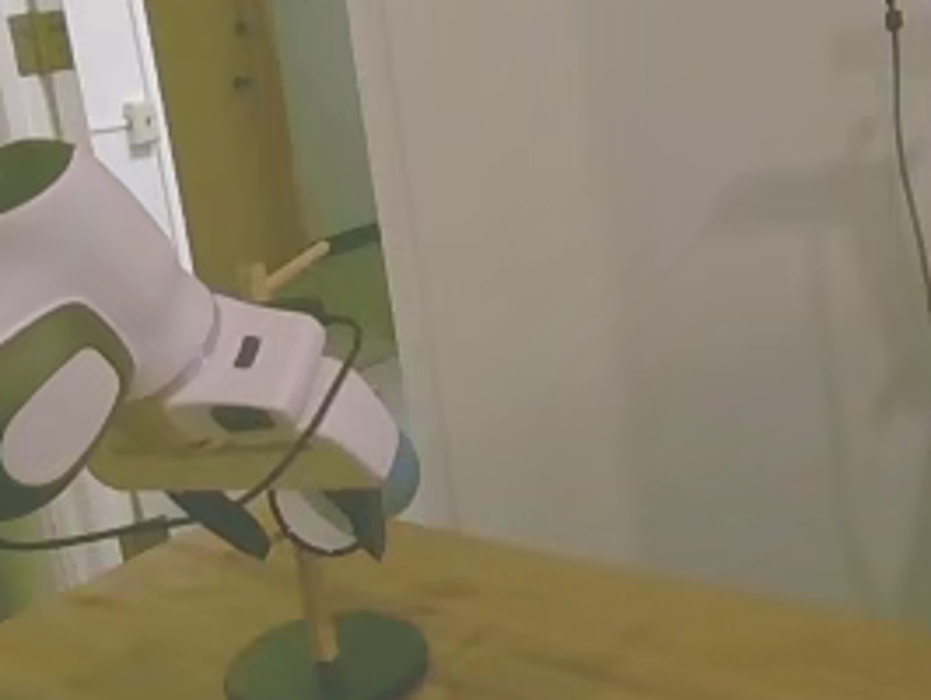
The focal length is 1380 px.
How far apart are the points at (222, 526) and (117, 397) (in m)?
0.229
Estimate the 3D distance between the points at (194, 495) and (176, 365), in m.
0.162
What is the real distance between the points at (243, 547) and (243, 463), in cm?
11.9
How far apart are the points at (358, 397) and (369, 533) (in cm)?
12.3
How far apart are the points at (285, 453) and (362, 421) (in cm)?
5.1
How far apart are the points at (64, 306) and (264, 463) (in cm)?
17.9
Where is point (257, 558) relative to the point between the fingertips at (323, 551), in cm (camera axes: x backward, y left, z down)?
-0.5, 4.4, 0.5
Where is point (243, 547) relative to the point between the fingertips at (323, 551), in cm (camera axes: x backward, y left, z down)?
0.2, 5.2, -0.3
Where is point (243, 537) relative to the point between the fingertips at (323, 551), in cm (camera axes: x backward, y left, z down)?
1.0, 5.0, -1.0
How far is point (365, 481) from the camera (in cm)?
76.9
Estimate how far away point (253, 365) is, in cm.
72.2
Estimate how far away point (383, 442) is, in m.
0.764
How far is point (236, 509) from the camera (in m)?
0.873
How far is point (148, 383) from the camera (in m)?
0.703
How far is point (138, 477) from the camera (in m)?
0.827
